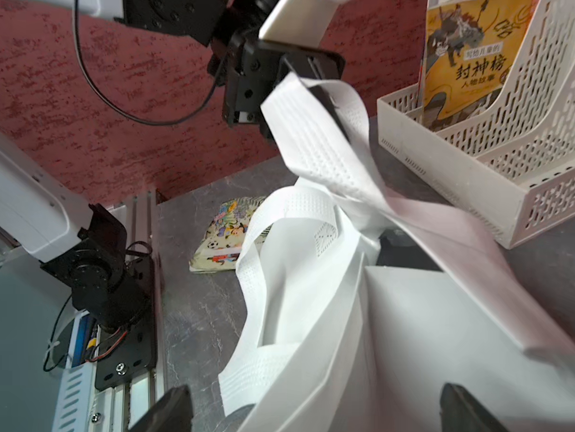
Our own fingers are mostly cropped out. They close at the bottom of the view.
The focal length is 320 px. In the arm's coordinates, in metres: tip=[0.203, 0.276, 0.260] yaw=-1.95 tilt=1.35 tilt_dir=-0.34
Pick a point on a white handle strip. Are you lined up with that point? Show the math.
White handle strip: pixel (306, 107)
Where the gripper would land if lowered vertically: below the picture
Error right in the picture: about 0.003 m
Error up in the picture: about 0.117 m
Picture right, in the arm's axes = (cos(yaw), sin(yaw)) = (cos(-1.95), sin(-1.95)) = (-0.370, -0.929)
Picture up, in the arm's axes = (-sin(yaw), cos(yaw)) = (0.929, -0.370)
Move = error right * picture right + error up * picture up = 0.003 * (-0.370, -0.929) + 0.117 * (0.929, -0.370) = (0.108, -0.046) m
New position = tip + move = (0.203, 0.276) + (0.108, -0.046) = (0.311, 0.230) m
Distance to move = sqrt(0.108^2 + (-0.046)^2) = 0.117 m
Lined up (within 0.02 m)? 0.117 >= 0.02, so no
